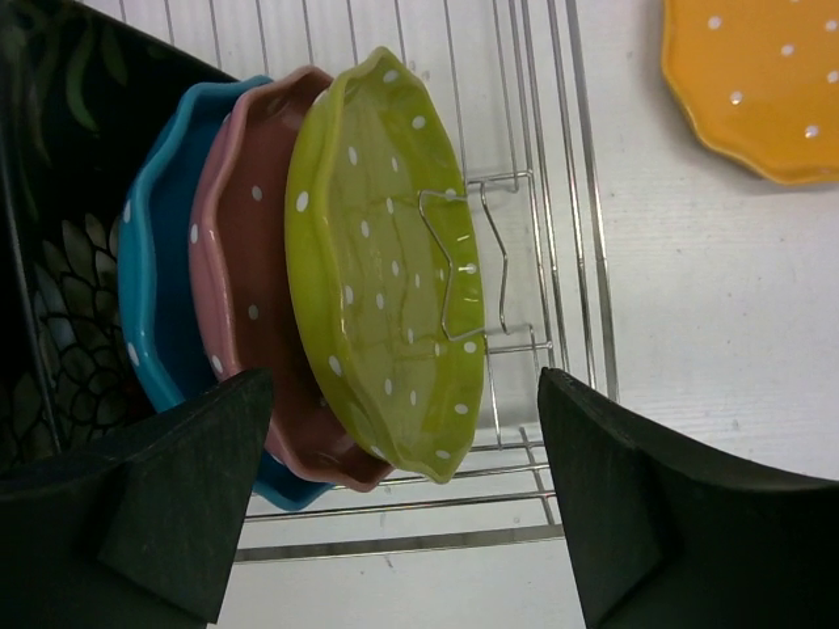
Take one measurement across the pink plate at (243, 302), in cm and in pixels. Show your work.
Physical size ≈ 14.2 cm
Opposite edges: (247, 93), (307, 480)
Size in the image = sqrt((307 - 247)^2 + (480 - 93)^2) = 392 px
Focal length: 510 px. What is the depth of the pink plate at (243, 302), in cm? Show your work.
Depth = focal length * physical size / size in the image = 510 * 14.2 / 392 = 18.5 cm
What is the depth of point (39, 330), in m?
0.150
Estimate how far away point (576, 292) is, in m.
0.338
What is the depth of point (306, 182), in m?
0.162
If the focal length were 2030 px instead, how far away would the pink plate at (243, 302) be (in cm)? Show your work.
Depth = focal length * physical size / size in the image = 2030 * 14.2 / 392 = 73.5 cm
